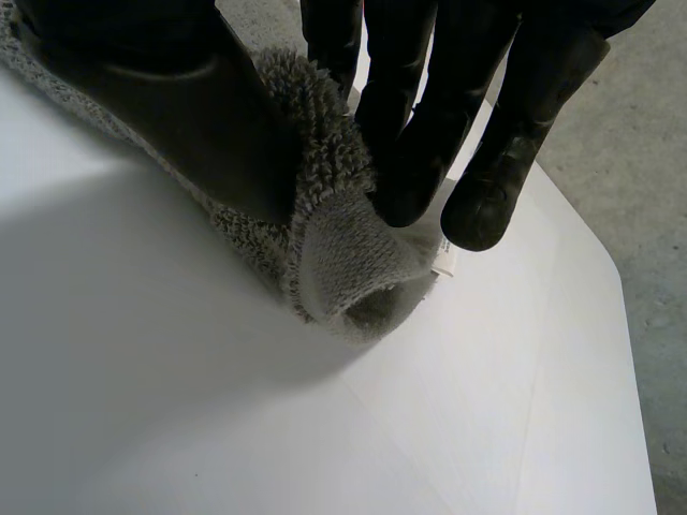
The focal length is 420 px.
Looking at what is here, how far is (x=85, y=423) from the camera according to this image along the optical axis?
95mm

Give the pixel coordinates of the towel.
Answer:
(344, 259)

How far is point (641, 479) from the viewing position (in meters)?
0.27

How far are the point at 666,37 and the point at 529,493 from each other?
542mm

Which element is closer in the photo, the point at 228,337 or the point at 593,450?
the point at 228,337

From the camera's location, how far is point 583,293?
390mm

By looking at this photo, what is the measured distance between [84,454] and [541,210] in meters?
0.47

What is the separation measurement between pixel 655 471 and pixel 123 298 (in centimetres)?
86.8

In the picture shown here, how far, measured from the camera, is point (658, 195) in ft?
1.77

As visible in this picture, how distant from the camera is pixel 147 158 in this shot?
0.14m

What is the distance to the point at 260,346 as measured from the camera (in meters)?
0.13

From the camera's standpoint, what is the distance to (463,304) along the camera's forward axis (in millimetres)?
225

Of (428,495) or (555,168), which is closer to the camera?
(428,495)

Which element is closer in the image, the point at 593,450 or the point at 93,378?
the point at 93,378

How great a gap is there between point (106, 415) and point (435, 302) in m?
0.15

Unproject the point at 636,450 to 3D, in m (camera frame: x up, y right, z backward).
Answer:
(-0.135, 0.203, -0.288)

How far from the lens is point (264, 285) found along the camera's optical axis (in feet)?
0.47

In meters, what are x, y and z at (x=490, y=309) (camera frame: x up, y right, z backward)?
(-0.032, 0.086, -0.243)
